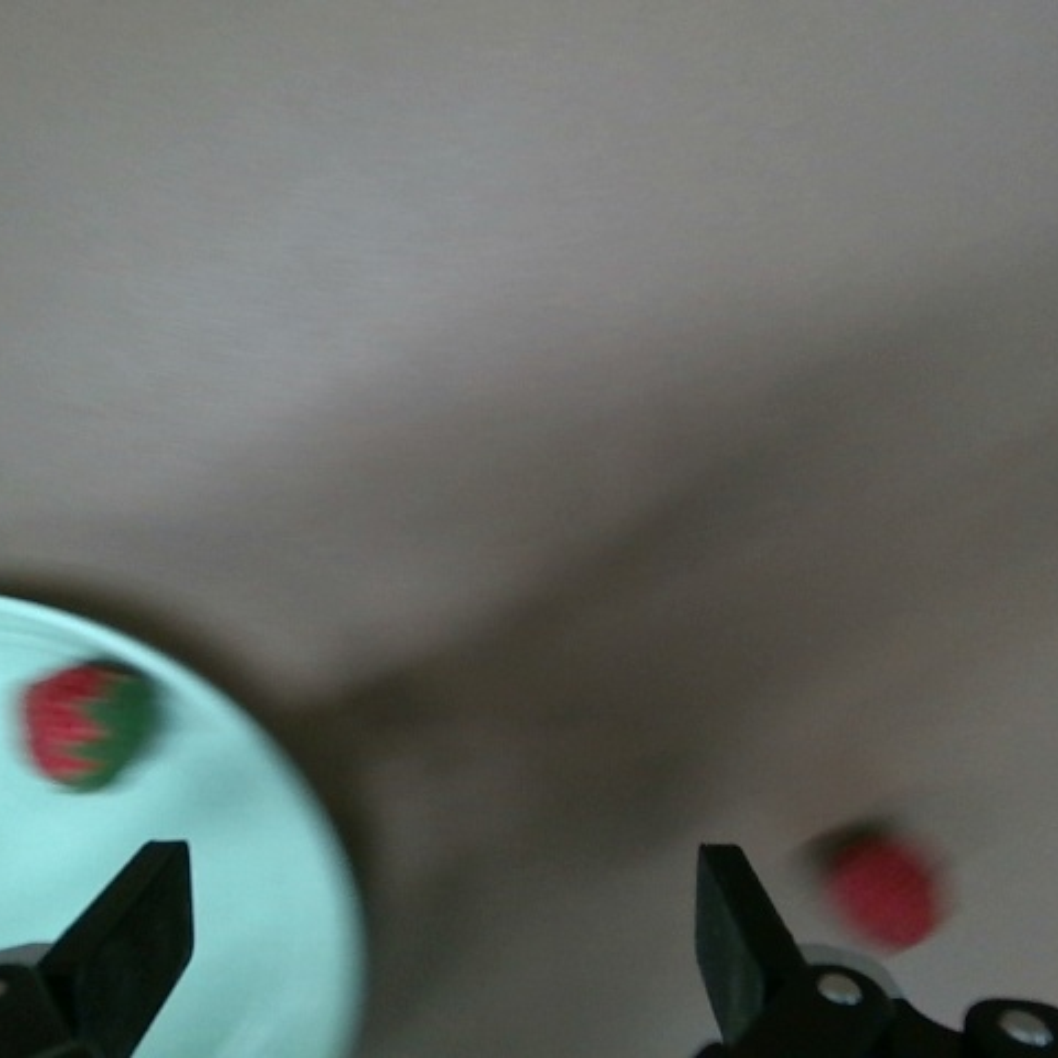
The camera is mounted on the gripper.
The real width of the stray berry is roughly three centimetres.
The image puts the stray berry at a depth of twenty-four centimetres.
